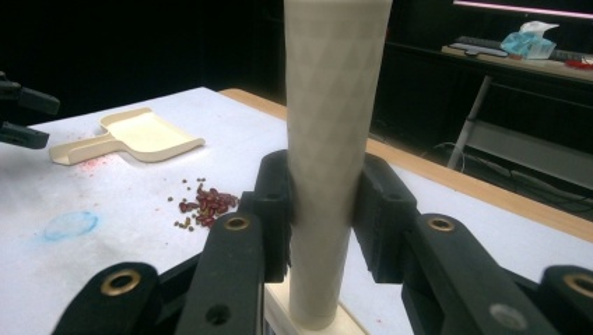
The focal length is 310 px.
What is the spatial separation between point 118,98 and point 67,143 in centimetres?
88.6

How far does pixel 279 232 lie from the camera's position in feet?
0.25

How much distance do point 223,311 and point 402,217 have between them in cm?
4.7

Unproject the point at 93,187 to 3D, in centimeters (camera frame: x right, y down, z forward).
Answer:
(-25.6, 2.6, 38.1)

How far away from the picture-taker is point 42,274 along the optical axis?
27.3 centimetres

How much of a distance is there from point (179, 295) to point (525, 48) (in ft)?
4.51

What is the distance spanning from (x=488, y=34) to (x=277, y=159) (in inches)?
72.26

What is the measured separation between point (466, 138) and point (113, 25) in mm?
1645

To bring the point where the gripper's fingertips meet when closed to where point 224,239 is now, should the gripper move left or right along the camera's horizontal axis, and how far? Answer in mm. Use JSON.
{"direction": "left", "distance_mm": 24}

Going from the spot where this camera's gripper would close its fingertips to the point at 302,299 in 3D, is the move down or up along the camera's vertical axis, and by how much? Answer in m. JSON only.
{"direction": "down", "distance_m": 0.047}

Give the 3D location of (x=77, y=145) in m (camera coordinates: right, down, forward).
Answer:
(-0.323, -0.032, 0.446)

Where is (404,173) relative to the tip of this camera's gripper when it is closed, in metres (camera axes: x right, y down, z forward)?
(0.160, 0.004, 0.358)

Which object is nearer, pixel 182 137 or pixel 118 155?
pixel 118 155

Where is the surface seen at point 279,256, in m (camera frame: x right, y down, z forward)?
(-0.004, 0.023, 0.079)

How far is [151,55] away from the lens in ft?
4.15

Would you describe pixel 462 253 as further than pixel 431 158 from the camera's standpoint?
No

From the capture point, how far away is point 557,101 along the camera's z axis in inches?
52.67

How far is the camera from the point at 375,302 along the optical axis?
277 millimetres

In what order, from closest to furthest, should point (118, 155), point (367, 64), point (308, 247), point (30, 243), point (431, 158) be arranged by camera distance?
point (367, 64)
point (308, 247)
point (30, 243)
point (118, 155)
point (431, 158)

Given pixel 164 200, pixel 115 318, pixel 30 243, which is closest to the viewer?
pixel 115 318

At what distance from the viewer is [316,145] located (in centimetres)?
7.9

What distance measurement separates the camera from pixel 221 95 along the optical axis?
0.70 metres

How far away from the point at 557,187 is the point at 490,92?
699 mm

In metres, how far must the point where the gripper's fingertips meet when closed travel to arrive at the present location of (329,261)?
0.03

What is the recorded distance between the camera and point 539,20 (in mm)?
1310

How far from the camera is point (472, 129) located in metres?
1.55
